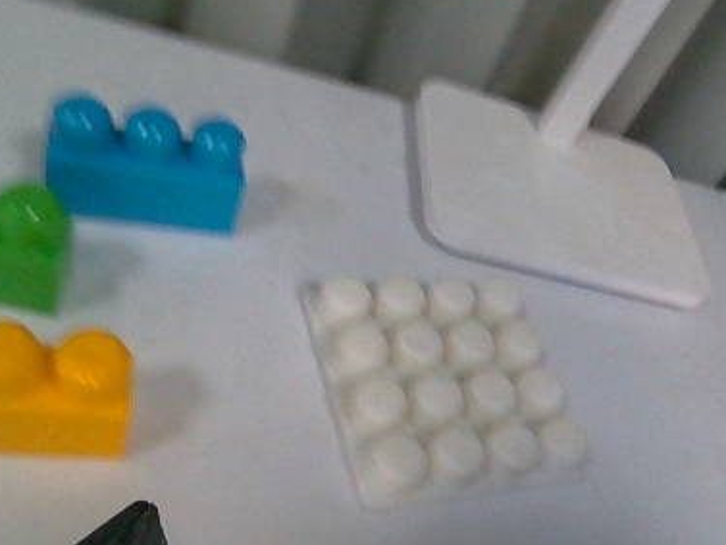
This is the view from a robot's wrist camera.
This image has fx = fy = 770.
> Direction check: does moving the small orange-yellow two-stud plastic brick located at x=27, y=397 to the blue block located at x=143, y=174 mean going left or right in the image?
right
> To bring the white square studded plate located at x=447, y=405 to the small orange-yellow two-stud plastic brick located at x=27, y=397, is the motion to the right or to the left in the image?
left
> Does moving the gripper forward 5.4 in result in the fingertips passing the blue block located at x=143, y=174? (Y/N)
N
> If the robot picked up the blue block located at x=143, y=174, which way would it have to carry it in the image to reach the small orange-yellow two-stud plastic brick located at x=27, y=397, down or up?
down
